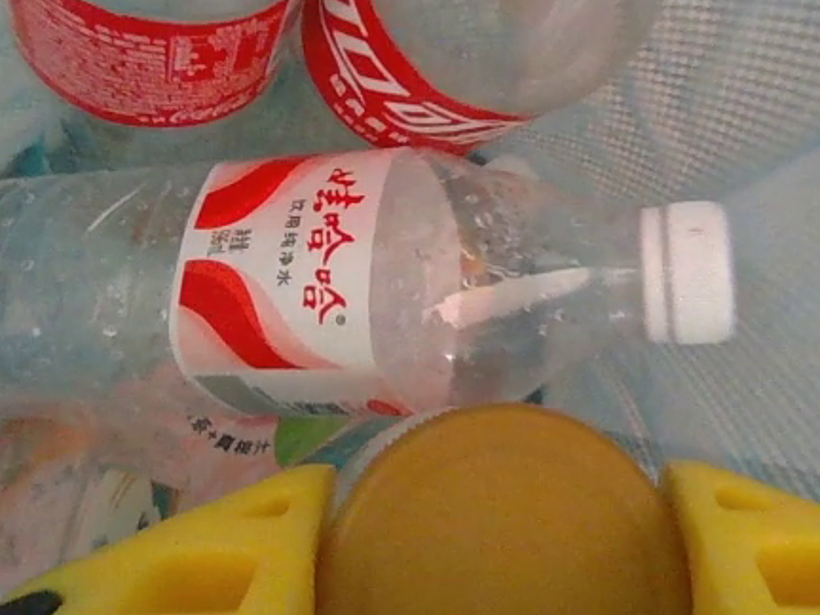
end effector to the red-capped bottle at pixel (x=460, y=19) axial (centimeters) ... 7
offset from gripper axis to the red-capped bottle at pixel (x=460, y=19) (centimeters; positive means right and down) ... -1, -5
